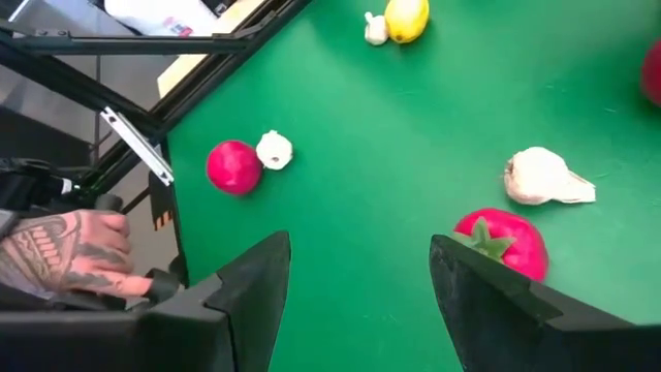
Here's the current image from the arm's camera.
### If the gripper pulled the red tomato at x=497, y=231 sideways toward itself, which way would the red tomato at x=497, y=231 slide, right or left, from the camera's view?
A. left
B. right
A

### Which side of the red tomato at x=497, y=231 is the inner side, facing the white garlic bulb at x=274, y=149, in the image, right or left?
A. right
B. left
B

